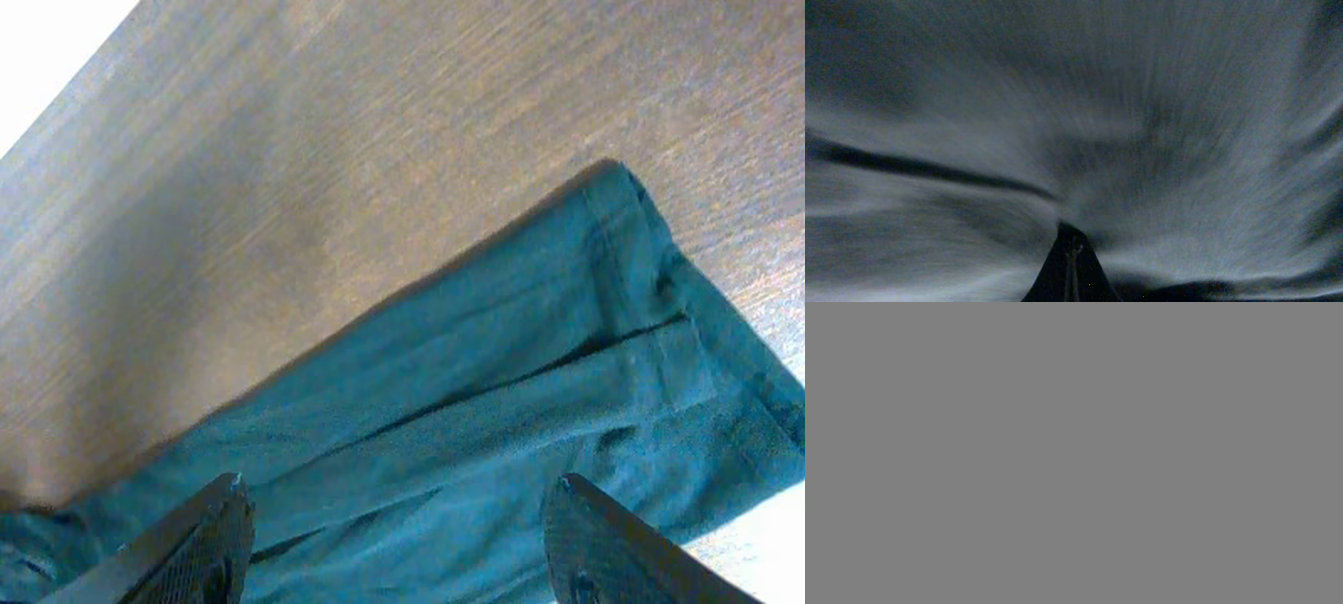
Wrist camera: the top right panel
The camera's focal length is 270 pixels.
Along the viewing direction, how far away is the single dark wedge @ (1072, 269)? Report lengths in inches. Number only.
2.8
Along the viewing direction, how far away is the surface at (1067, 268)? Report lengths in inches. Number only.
2.8
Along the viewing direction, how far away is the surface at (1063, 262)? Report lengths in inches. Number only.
2.8
